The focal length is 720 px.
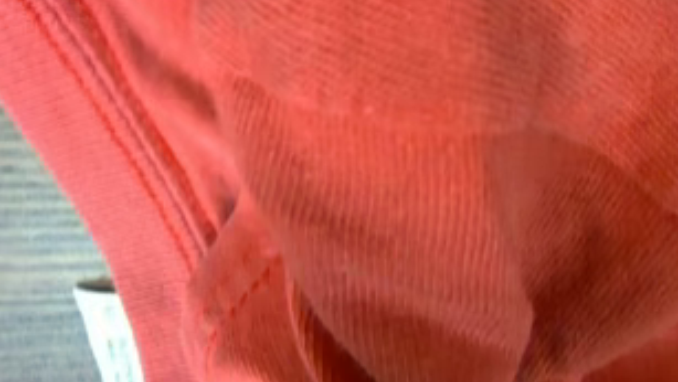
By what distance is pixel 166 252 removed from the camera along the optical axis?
134 mm

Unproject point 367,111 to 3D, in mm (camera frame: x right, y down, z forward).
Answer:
(4, -10, 90)

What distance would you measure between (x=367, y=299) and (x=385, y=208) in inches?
0.46

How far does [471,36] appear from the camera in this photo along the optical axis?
8.5 cm

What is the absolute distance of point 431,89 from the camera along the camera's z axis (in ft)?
0.287

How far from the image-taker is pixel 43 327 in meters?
0.153

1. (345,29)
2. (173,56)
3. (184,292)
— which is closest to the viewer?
(345,29)

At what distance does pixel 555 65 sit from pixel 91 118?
7.5cm

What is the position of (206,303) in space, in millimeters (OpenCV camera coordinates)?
(-21, 18, 124)

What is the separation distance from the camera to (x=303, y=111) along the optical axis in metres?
0.093

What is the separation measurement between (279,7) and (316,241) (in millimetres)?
30

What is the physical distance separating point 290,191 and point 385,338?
0.87 inches

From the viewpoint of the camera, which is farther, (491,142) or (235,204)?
(235,204)

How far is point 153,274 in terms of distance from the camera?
137mm

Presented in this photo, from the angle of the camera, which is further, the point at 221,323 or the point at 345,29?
the point at 221,323

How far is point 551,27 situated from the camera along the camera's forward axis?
8.7 cm

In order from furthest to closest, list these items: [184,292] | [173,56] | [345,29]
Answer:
[184,292] → [173,56] → [345,29]

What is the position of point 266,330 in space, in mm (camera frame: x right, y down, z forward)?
(-11, 21, 115)

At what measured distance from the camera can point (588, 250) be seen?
101mm

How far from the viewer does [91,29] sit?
0.115m

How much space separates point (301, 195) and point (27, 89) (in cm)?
5.5
